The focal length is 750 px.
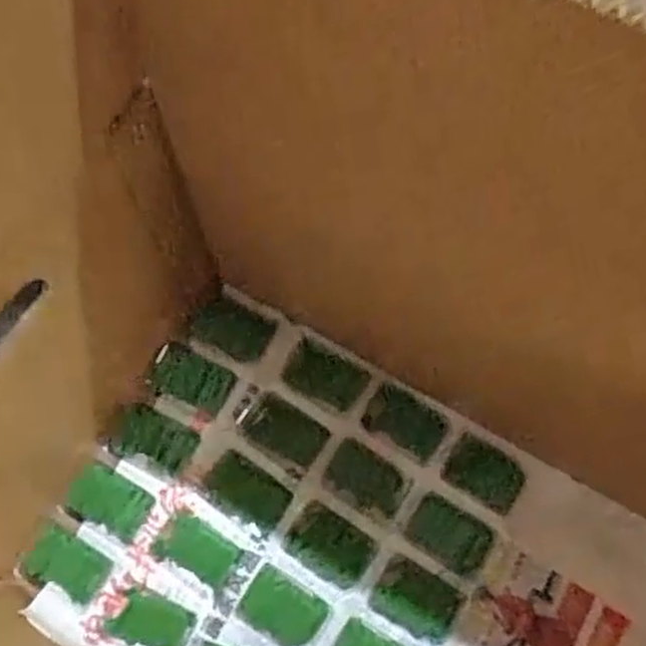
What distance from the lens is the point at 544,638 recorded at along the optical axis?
1.902 ft

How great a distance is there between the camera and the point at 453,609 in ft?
1.92

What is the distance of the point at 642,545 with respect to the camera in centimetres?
59.8

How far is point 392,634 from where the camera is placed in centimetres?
57.5

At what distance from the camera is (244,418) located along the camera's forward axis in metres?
0.61

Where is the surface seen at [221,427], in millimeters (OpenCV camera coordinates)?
(-83, 85, 609)

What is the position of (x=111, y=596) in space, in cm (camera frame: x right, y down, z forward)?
(-16.3, 21.1, 57.0)

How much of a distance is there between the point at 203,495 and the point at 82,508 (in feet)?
0.32

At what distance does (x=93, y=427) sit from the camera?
0.60 metres

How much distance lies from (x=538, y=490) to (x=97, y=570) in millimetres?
354

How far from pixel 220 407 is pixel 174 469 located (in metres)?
0.06

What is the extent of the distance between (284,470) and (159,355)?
0.14 metres

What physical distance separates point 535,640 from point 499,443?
0.15 m

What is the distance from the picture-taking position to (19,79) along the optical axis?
0.970 ft

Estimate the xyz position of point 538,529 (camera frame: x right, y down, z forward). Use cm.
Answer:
(17.0, 16.4, 60.4)

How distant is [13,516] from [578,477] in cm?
44.7

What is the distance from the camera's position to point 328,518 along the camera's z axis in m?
0.59

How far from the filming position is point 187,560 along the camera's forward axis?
0.58 metres
